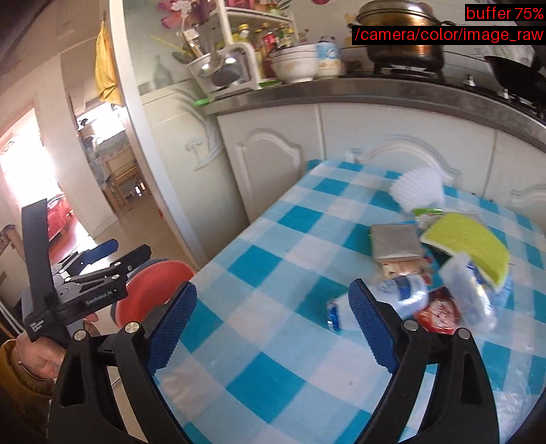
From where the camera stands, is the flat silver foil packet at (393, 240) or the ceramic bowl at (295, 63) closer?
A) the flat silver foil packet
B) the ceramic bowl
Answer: A) the flat silver foil packet
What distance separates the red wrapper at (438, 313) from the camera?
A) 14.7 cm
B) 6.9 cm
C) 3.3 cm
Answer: A) 14.7 cm
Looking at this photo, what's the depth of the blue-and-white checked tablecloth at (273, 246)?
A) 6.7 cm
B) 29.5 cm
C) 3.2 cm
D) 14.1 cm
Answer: B) 29.5 cm
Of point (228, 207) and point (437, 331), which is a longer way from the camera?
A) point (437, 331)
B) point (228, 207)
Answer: B) point (228, 207)
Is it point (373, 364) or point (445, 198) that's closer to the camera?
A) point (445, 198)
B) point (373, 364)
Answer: B) point (373, 364)
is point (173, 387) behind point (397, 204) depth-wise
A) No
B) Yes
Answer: A) No
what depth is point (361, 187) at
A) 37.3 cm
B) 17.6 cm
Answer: A) 37.3 cm
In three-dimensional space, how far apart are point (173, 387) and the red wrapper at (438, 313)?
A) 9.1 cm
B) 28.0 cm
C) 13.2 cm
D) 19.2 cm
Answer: B) 28.0 cm
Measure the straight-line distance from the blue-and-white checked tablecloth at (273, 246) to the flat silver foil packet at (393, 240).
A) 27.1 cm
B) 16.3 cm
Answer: B) 16.3 cm
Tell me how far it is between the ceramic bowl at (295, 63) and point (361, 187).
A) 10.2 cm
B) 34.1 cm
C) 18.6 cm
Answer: B) 34.1 cm
